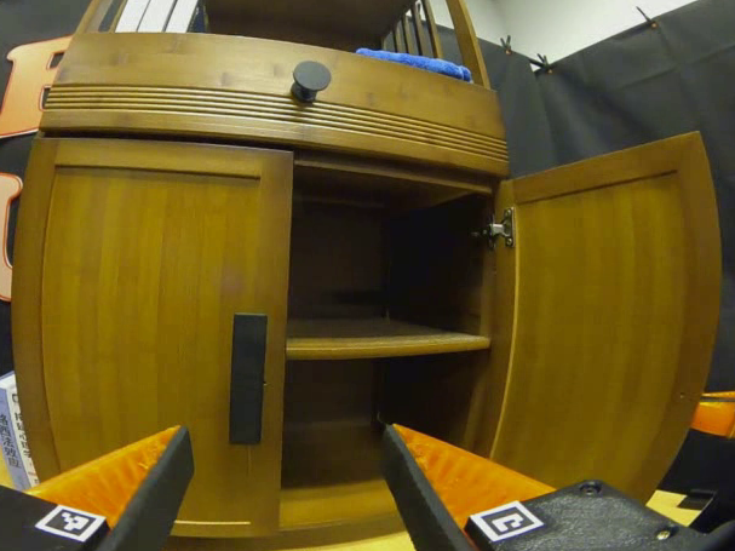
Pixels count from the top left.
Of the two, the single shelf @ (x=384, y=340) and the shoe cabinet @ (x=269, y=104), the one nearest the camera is the shoe cabinet.
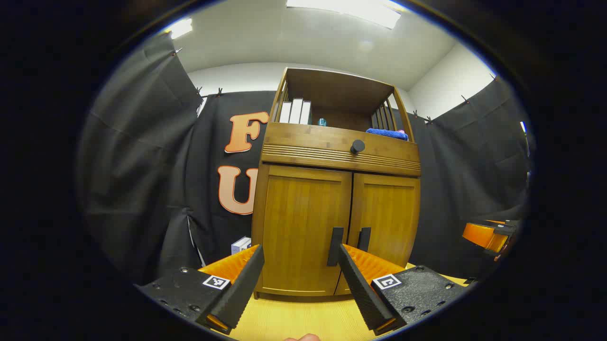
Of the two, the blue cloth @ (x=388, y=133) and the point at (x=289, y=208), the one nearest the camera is the point at (x=289, y=208).
